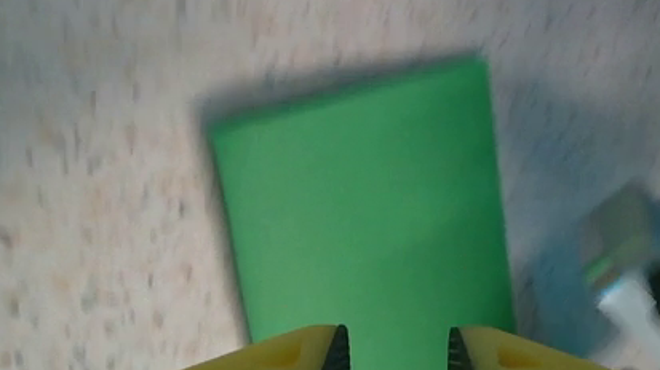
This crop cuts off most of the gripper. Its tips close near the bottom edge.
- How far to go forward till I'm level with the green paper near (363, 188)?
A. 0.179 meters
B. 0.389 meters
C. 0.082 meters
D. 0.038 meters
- C. 0.082 meters
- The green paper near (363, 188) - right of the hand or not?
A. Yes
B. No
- B. No
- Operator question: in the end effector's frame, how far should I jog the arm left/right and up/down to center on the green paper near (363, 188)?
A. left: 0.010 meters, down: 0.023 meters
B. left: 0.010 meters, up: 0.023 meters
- A. left: 0.010 meters, down: 0.023 meters
